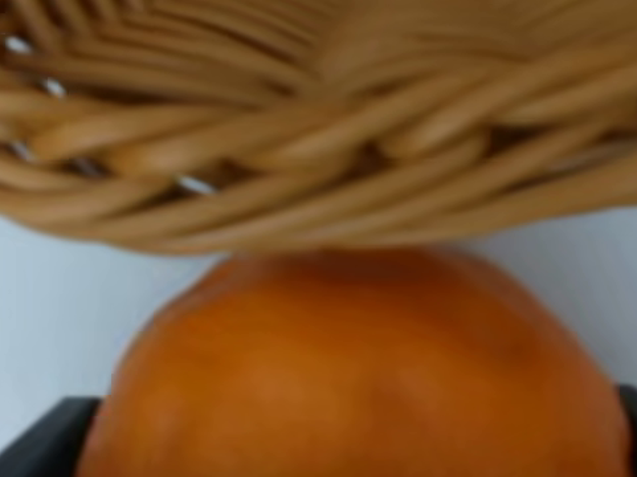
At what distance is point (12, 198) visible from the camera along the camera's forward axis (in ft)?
0.234

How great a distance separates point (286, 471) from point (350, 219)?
0.029 meters

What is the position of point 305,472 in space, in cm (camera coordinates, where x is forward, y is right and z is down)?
(8.3, -0.1, 2.4)

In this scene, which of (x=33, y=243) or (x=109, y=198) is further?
(x=33, y=243)

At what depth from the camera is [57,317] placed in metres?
0.148

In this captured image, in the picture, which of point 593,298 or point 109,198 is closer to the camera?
point 109,198

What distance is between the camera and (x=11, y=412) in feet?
0.365

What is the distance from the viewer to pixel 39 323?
0.488 ft

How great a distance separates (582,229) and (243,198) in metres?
0.088

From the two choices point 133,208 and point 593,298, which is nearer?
point 133,208

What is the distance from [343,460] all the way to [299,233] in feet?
0.085

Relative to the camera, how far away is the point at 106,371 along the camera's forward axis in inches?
5.83

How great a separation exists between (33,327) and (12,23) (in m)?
0.083

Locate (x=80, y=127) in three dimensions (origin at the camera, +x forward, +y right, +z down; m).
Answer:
(0.071, -0.021, -0.010)

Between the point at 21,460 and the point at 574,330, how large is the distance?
0.303 feet

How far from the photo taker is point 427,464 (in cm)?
8.4

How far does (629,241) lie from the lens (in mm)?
142

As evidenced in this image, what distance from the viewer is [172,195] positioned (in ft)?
0.243

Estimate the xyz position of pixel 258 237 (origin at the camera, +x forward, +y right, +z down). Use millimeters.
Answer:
(73, -5, 0)

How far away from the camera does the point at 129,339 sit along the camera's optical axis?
0.148m
